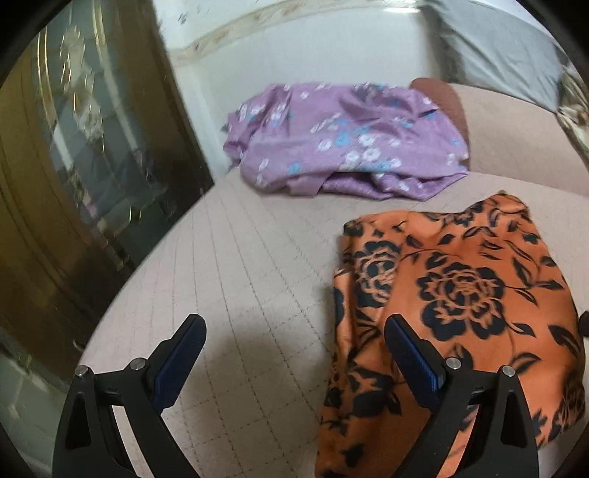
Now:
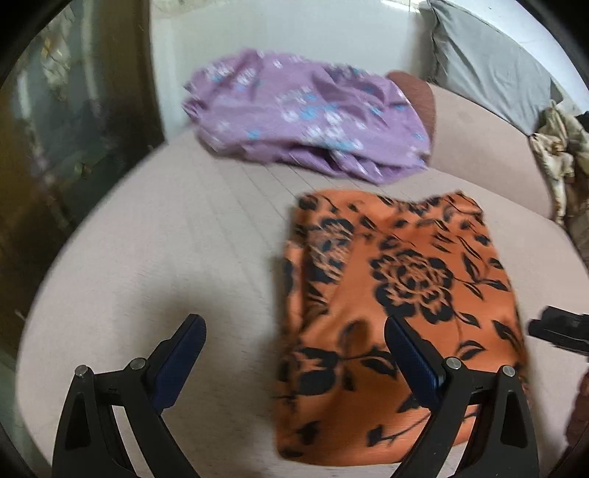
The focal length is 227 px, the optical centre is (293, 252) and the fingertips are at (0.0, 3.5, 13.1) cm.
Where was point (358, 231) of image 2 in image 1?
[403, 251]
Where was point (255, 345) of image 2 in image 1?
[307, 374]
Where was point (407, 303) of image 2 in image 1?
[456, 320]
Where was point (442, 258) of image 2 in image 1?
[491, 267]
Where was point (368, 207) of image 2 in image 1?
[413, 226]
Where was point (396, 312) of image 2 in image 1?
[446, 331]
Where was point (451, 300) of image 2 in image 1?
[503, 311]
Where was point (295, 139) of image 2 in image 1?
[333, 167]
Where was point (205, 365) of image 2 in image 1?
[257, 394]
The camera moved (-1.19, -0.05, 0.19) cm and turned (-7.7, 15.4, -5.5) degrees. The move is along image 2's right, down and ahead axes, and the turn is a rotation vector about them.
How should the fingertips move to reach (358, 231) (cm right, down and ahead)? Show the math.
Same point in image 1: (403, 251)
Lens distortion: too large to triangulate
Depth ≈ 19.1 cm
Right of the camera ≈ 5.6 cm
Down from the camera ≈ -1.9 cm
From the fingertips = (right, down, depth) - fingertips = (5.6, -1.9, 19.1) - (0.0, 3.5, 13.1) = (5.6, -5.4, 6.0) cm
Between the fingers? no
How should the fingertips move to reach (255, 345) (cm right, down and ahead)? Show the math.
Same point in image 1: (307, 374)
Lens distortion: too large to triangulate
Depth ≈ 16.3 cm
Right of the camera ≈ -3.0 cm
Down from the camera ≈ 7.2 cm
From the fingertips = (right, down, depth) - fingertips = (-3.0, 7.2, 16.3) - (0.0, 3.5, 13.1) = (-3.0, 3.7, 3.2) cm
Between the fingers? no
